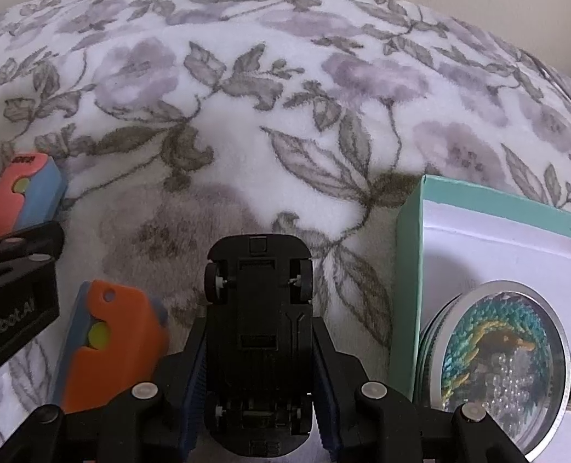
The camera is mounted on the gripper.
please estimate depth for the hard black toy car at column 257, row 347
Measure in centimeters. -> ~9.9 cm
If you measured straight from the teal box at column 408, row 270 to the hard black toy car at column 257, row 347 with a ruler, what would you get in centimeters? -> ~6.1 cm
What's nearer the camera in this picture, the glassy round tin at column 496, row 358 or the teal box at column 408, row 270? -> The glassy round tin
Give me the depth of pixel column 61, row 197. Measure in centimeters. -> ~14.5 cm
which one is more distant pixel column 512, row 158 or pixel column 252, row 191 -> Pixel column 512, row 158
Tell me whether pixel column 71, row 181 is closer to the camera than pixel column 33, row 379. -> No
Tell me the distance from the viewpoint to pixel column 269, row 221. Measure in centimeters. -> ~14.6 cm
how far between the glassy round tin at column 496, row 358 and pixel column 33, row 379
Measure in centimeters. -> ~18.2 cm
